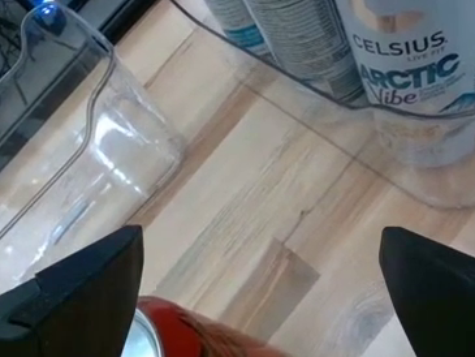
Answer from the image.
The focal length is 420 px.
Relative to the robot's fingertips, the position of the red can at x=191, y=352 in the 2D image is lower.
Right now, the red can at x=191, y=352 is 2.4 in from the gripper tips.
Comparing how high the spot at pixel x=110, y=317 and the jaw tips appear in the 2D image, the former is lower.
